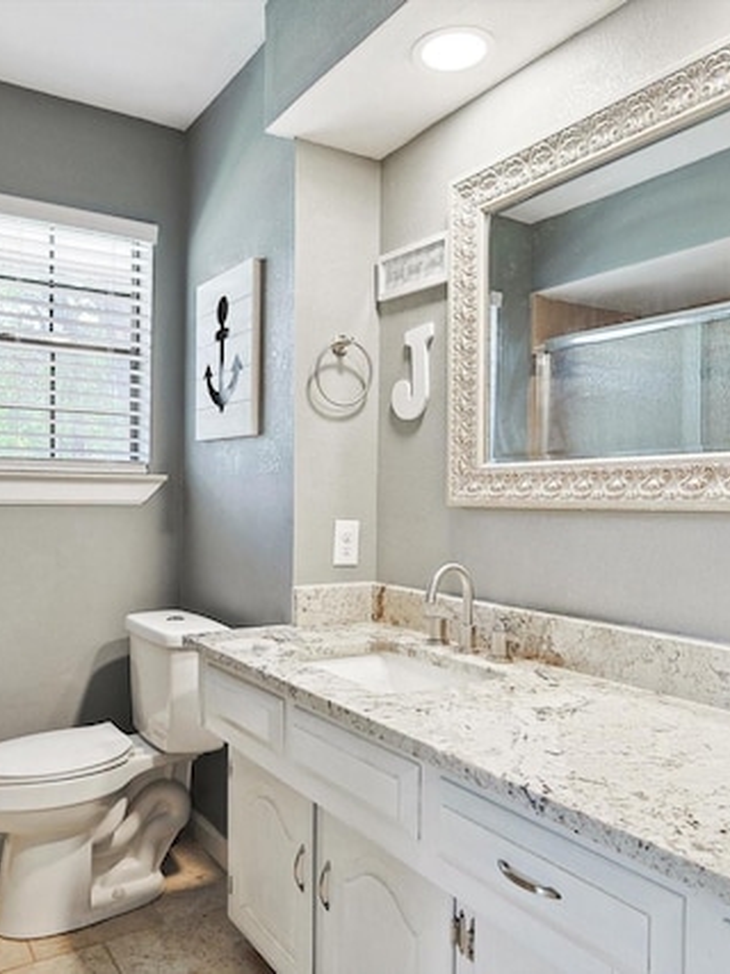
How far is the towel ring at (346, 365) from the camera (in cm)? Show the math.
Edges: (340, 335), (340, 418)
Physical span: about 23.7 cm
Span in the image = 418 - 335 = 83 px
Focal length: about 760 px
Distance from the camera = focal length * physical span / span in the image = 760 * 23.7 / 83 = 217.0 cm
